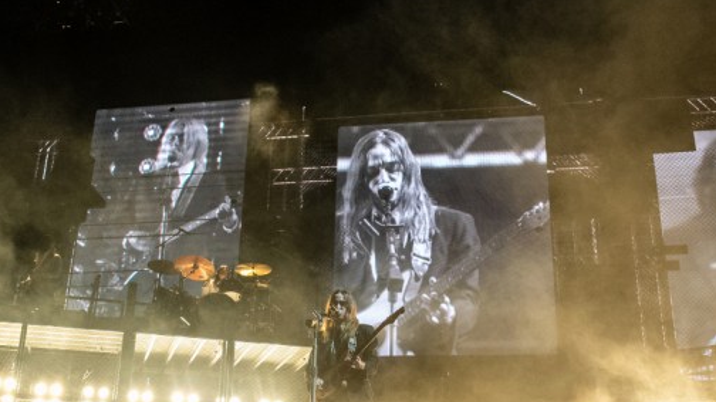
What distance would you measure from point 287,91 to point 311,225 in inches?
92.7

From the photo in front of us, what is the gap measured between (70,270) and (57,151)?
235 centimetres

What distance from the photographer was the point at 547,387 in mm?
10200

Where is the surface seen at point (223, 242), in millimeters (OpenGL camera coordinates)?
(-2204, -678, -11405)

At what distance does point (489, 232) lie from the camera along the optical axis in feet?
34.2

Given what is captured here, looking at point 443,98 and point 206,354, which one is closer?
point 206,354

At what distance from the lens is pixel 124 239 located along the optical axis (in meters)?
11.3

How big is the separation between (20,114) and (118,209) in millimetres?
2262

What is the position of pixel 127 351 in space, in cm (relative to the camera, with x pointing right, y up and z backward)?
(-283, -184, -841)

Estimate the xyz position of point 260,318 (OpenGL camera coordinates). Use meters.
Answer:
(-1.45, -1.75, -10.29)

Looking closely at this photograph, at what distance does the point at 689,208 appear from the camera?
34.4ft

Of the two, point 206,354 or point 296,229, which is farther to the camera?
point 296,229

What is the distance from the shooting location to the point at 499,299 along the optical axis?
10.1 m

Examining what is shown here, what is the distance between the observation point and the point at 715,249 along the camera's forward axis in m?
10.1

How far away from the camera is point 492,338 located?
392 inches

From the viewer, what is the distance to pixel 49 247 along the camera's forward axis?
10780 millimetres

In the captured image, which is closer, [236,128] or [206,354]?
[206,354]

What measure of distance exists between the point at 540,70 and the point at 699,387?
5.08m

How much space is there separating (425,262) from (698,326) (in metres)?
3.78

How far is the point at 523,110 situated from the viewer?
11228 mm

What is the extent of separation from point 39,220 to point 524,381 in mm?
7981
